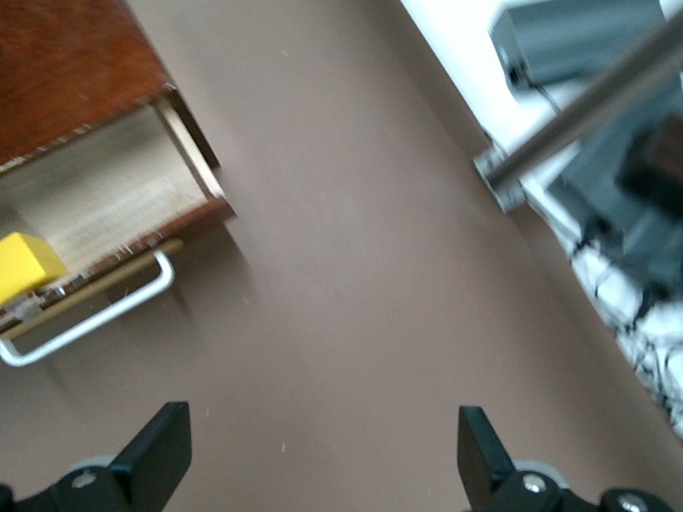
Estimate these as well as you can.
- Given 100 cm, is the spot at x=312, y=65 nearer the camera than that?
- yes
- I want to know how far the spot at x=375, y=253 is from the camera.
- approximately 61.0 cm
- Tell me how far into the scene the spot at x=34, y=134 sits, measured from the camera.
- approximately 39.5 cm
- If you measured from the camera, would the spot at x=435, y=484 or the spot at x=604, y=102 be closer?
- the spot at x=604, y=102
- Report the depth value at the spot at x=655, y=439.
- approximately 59.3 cm
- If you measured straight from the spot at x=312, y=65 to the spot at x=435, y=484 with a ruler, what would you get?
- approximately 58.6 cm
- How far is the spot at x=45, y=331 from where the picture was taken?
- approximately 56.6 cm
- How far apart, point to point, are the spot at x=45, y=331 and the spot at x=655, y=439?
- approximately 79.8 cm
